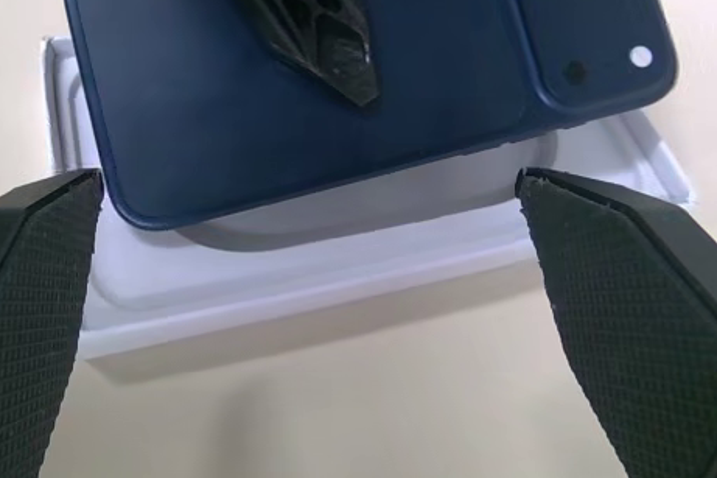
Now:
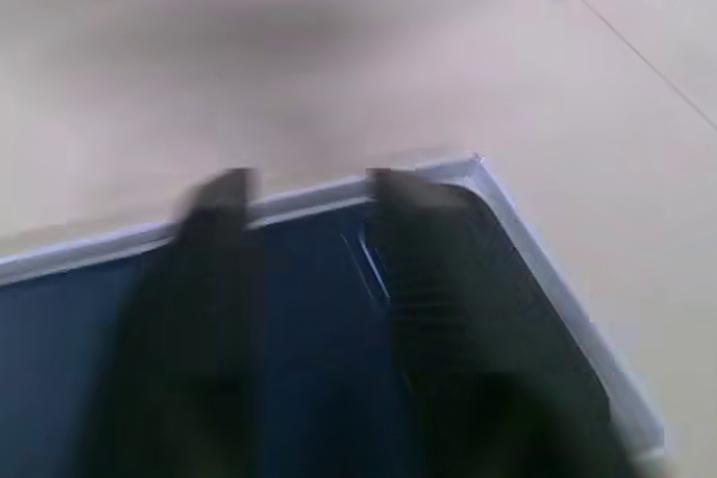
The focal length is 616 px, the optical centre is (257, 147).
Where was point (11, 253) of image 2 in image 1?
hidden
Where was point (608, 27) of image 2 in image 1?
out of view
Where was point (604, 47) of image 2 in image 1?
out of view
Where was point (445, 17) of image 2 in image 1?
out of view
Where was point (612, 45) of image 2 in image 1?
out of view
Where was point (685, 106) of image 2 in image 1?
out of view
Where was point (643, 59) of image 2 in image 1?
out of view
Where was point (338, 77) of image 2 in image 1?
out of view
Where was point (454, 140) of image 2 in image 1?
out of view
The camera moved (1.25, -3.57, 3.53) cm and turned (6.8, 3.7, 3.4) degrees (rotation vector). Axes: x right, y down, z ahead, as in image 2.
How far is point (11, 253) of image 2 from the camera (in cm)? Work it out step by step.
Match in image 1: hidden, so can't triangulate
Depth by eye ≈ 16.7 cm
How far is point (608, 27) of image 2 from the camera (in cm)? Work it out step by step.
Match in image 1: out of view, so can't triangulate
Depth by eye ≈ 25.5 cm
